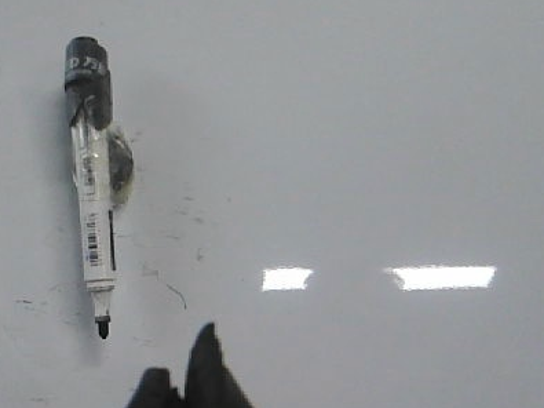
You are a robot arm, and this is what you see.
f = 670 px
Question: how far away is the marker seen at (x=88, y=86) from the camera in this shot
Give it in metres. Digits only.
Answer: 0.306

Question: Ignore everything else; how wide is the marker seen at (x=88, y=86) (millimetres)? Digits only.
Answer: 16

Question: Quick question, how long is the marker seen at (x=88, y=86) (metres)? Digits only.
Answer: 0.122

